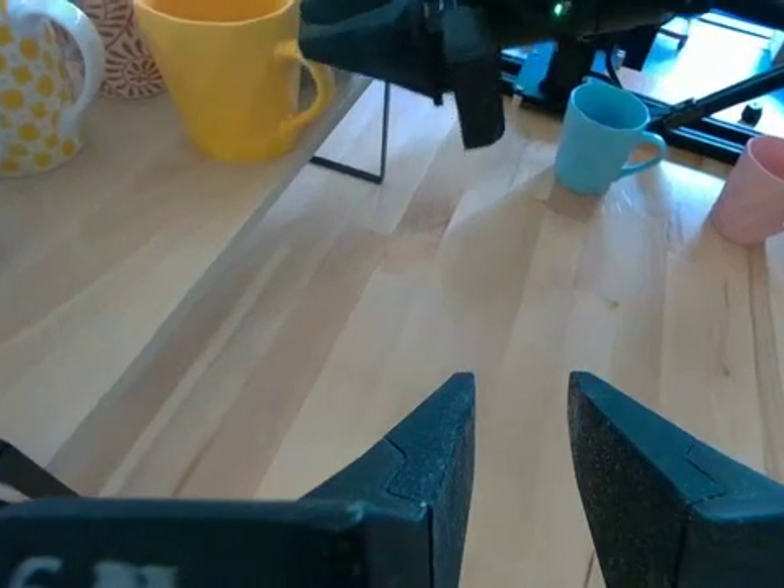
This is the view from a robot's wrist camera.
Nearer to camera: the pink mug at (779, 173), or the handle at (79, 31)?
The handle.
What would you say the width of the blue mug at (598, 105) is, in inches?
Just about 4.3 inches.
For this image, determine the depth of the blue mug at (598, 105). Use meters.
Looks like 0.606 meters.
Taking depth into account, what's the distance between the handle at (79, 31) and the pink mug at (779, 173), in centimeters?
~65.1 centimeters
